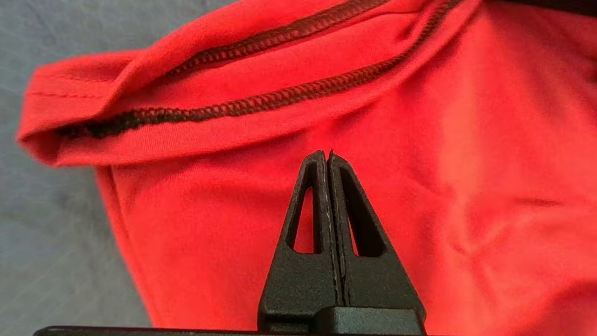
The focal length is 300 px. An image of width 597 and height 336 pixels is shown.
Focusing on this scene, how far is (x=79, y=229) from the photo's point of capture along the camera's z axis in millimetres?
125

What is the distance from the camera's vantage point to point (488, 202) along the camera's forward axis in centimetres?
15.3

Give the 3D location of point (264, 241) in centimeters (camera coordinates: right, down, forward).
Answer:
(-1.4, 2.9, 12.7)

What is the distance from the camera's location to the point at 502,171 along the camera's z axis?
0.16 m

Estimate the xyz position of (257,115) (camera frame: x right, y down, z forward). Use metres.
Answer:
(-0.018, -0.024, 0.131)

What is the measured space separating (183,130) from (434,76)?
0.12 meters

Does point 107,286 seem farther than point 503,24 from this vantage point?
No

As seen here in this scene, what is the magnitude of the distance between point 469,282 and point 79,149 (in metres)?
0.18

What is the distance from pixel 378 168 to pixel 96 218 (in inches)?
4.88

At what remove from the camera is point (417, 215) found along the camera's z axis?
0.14 metres

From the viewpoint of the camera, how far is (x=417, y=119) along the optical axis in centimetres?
14.8

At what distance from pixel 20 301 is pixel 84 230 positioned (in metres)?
0.04

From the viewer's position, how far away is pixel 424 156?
0.15 m

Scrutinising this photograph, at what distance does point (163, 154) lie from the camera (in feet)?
0.39

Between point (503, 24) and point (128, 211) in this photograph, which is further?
point (503, 24)

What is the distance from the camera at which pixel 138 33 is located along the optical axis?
5.27 inches

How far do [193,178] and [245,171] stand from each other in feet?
0.07

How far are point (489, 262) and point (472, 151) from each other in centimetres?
5.6

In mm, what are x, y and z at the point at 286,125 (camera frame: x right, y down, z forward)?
(-5, -20, 131)

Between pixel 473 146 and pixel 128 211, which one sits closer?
pixel 128 211

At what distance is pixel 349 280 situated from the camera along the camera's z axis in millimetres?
77
